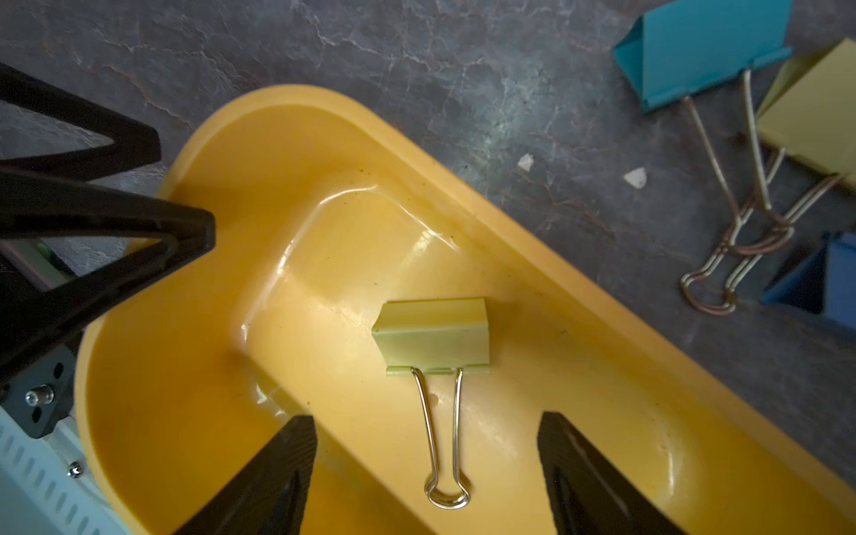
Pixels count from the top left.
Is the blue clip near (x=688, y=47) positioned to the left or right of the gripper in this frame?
Right.

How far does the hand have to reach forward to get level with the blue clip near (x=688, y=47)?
7.7 cm.

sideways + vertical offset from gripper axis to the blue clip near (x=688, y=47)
Right: 10.2 cm, up: 10.6 cm.

